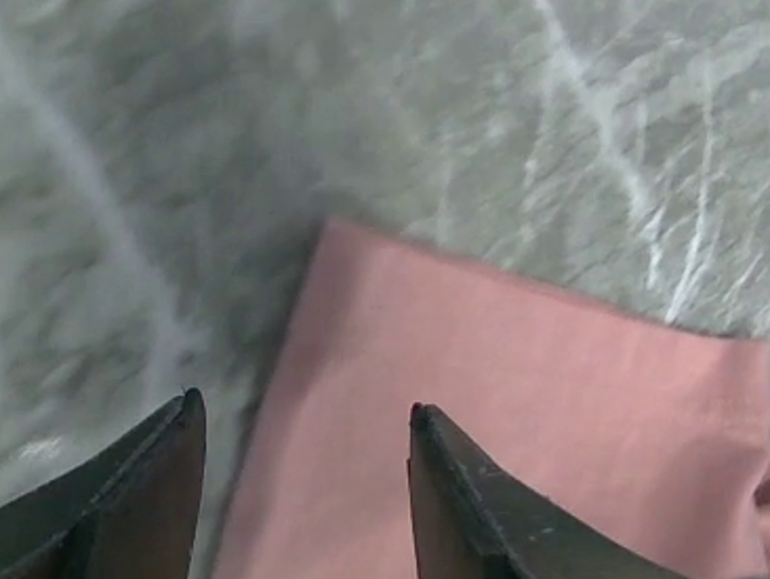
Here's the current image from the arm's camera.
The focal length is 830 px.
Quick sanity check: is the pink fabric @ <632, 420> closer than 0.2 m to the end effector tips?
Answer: Yes.
